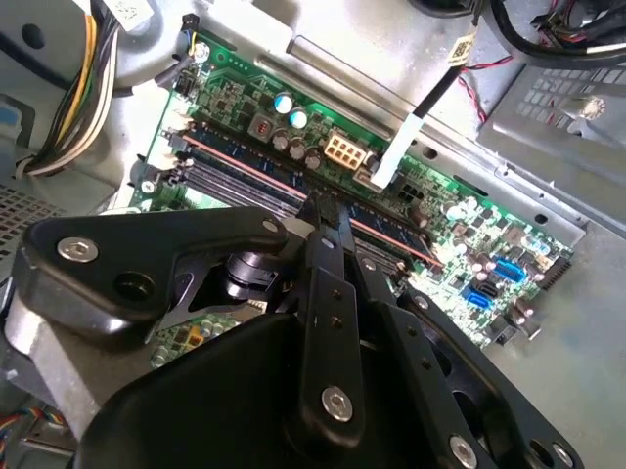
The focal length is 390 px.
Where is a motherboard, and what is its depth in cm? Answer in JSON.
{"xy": [242, 139], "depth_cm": 18.4}
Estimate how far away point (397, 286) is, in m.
0.222
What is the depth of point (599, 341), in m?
0.201
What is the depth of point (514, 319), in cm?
24.2
